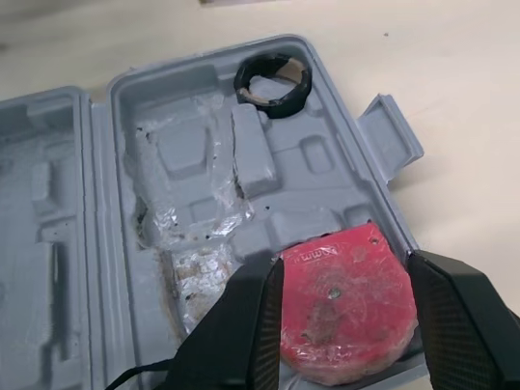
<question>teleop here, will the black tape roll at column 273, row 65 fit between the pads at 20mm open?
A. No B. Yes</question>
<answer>A.</answer>
